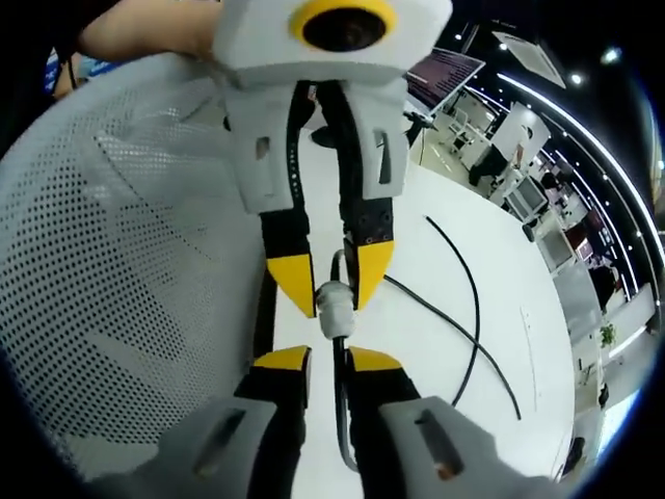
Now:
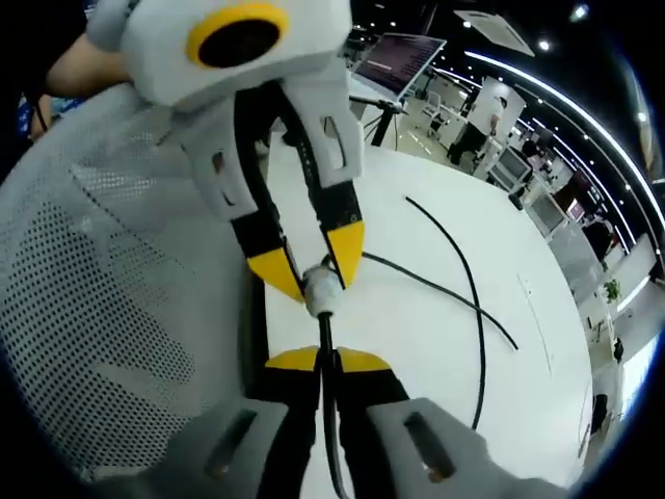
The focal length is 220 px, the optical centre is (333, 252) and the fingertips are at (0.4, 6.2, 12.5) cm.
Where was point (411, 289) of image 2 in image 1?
[418, 316]
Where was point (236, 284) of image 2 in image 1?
[249, 280]
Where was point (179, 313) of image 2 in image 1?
[185, 301]
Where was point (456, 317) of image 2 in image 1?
[455, 349]
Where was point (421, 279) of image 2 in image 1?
[430, 306]
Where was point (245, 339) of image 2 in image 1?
[250, 340]
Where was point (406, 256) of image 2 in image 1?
[418, 280]
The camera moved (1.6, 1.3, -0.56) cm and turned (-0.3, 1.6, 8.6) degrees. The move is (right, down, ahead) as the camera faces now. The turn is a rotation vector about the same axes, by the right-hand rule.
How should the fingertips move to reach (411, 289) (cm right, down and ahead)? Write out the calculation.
Match in image 1: (418, 316)
Lens distortion: too large to triangulate
Estimated depth ≈ 28.6 cm
Right of the camera ≈ 10.8 cm
Down from the camera ≈ 5.1 cm
Offset = (right, down, depth) − fingertips = (10.8, 5.1, 28.6) − (0.4, 6.2, 12.5) = (10.4, -1.1, 16.1) cm
Is that point where the fingertips would close? no
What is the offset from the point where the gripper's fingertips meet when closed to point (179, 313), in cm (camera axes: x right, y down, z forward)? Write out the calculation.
Match in image 1: (185, 301)
Lens distortion: too large to triangulate
Estimated depth ≈ 18.6 cm
Right of the camera ≈ -16.5 cm
Down from the camera ≈ 6.6 cm
Offset = (right, down, depth) − fingertips = (-16.5, 6.6, 18.6) − (0.4, 6.2, 12.5) = (-16.9, 0.4, 6.1) cm
Is that point where the fingertips would close? no
